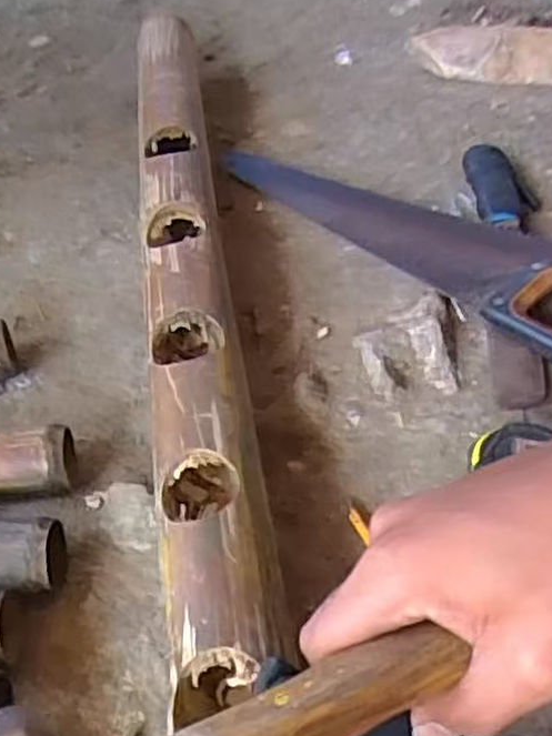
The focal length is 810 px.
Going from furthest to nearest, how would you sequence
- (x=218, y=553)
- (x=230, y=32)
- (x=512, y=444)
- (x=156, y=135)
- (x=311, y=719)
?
(x=230, y=32) → (x=156, y=135) → (x=512, y=444) → (x=218, y=553) → (x=311, y=719)

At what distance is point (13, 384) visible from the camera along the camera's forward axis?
2.431 feet

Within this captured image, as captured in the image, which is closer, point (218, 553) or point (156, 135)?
point (218, 553)

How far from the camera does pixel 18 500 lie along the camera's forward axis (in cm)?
63.2

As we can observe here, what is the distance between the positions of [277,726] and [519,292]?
1.898ft

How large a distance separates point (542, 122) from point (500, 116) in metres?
0.05

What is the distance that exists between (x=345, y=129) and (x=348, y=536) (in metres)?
0.60

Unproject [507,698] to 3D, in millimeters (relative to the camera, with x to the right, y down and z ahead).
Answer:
(71, 102, 248)

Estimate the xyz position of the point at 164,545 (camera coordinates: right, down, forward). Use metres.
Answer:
(-0.072, 0.115, 0.520)

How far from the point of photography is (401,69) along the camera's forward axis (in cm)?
111.7

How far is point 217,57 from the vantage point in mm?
1207

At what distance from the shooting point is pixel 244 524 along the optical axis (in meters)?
0.52

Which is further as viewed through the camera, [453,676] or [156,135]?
[156,135]

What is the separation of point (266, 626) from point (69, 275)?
498 mm

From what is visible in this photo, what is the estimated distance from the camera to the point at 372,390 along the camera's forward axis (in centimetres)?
69.7

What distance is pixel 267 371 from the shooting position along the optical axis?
715 millimetres

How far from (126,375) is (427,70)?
650mm

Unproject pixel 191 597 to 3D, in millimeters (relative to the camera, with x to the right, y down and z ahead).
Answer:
(-51, 139, 484)

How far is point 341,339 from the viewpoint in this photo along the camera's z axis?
2.461 ft

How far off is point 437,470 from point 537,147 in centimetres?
50.4

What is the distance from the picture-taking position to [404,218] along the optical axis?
843 mm

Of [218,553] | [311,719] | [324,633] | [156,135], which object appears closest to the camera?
[311,719]

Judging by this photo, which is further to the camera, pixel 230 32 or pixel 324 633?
pixel 230 32
